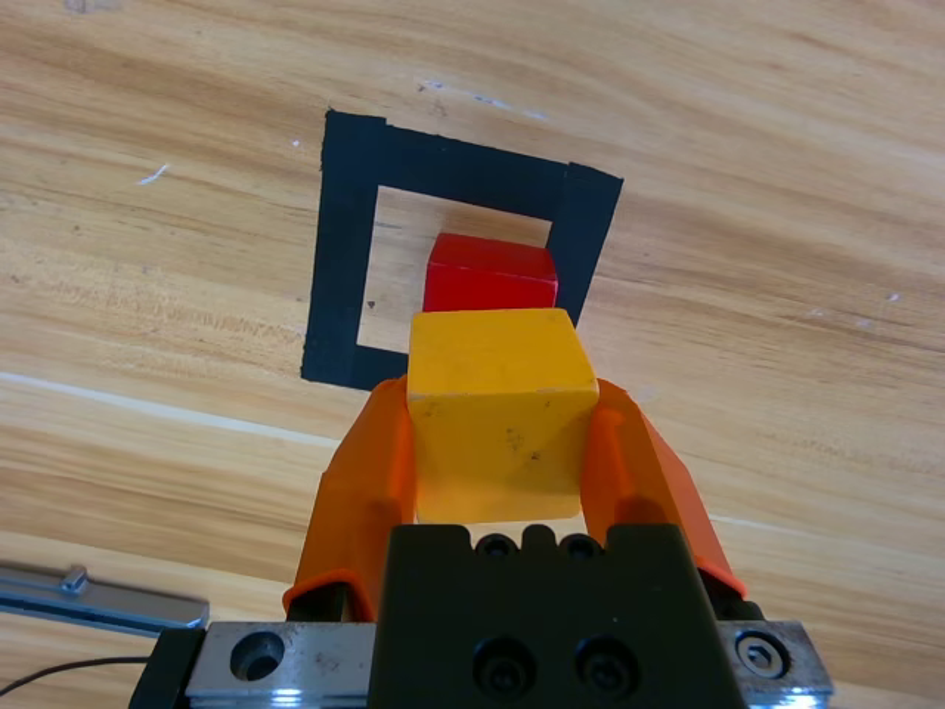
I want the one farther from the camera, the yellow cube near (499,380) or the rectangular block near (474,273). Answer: The rectangular block.
